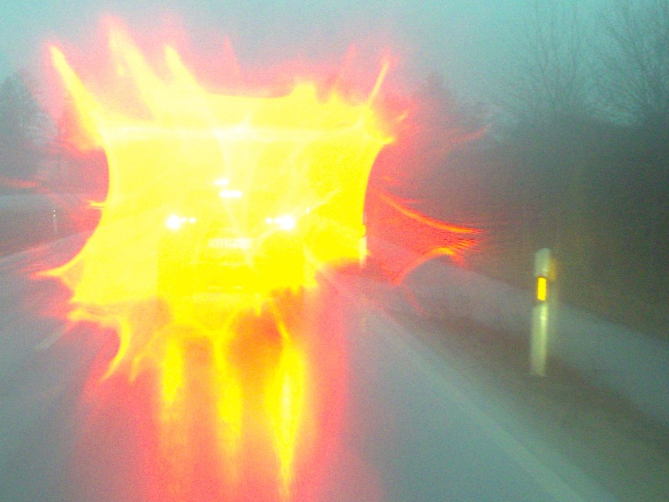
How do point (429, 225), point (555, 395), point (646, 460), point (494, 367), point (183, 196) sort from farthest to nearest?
point (429, 225), point (183, 196), point (494, 367), point (555, 395), point (646, 460)

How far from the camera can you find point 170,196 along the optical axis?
22.4 metres

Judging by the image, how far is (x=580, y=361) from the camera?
1654 centimetres

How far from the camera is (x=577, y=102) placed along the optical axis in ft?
195

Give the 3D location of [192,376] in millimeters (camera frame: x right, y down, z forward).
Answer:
(-1622, 1423, 22482)

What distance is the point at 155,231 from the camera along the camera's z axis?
22.5 meters

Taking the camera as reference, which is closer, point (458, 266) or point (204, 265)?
point (458, 266)

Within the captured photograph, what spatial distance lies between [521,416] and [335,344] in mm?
8486

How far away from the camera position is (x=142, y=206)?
73.4 feet

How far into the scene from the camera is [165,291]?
2246cm

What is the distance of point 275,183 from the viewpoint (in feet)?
73.6

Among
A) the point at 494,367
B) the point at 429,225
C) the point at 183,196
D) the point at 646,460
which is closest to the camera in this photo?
the point at 646,460

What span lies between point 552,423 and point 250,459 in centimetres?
902

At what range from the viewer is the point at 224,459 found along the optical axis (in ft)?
73.4

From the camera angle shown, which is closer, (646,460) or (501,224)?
(646,460)

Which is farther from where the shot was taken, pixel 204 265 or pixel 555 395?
pixel 204 265

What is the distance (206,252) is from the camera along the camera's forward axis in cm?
2244

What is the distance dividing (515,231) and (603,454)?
442 centimetres

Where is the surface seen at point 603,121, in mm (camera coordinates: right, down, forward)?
(8019, -3843, 59324)

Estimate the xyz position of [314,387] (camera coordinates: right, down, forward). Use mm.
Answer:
(-224, 1539, 22533)

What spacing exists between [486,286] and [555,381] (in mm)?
984

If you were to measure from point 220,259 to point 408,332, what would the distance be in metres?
2.60

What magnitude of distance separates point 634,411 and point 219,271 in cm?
841
